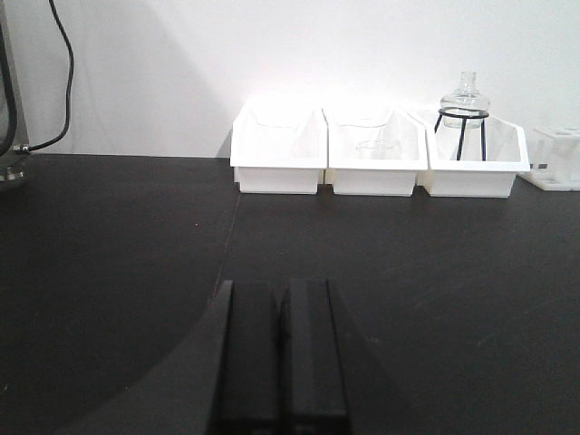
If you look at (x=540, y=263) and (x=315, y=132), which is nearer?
(x=540, y=263)

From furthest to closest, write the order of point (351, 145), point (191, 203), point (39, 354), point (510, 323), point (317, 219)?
1. point (351, 145)
2. point (191, 203)
3. point (317, 219)
4. point (510, 323)
5. point (39, 354)

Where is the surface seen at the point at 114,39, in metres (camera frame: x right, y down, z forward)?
(-0.308, -0.298, 0.852)

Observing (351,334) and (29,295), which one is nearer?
(351,334)

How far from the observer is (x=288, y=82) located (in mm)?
880

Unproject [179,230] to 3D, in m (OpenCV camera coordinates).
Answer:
(-0.134, 0.044, 0.608)

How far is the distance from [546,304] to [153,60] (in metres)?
0.75

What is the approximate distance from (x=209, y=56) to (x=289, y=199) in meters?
0.34

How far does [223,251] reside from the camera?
0.55 metres

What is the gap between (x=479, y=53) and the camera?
2.795ft

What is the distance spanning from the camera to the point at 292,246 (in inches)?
22.48

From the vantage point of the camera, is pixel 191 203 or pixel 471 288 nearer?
pixel 471 288

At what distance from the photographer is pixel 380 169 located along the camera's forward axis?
0.70m

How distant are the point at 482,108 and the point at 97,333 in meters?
0.65

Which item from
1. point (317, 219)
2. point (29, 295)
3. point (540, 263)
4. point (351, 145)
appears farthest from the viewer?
point (351, 145)

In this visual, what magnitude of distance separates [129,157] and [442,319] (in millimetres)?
696

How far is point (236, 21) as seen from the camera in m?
0.84

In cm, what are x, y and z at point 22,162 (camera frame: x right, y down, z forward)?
(-45.4, -6.3, 80.5)

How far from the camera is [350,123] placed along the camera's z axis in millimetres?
796

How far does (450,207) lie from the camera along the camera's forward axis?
701mm

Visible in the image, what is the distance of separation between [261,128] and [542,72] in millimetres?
545

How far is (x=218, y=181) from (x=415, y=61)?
17.21 inches

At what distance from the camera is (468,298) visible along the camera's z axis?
0.47 m
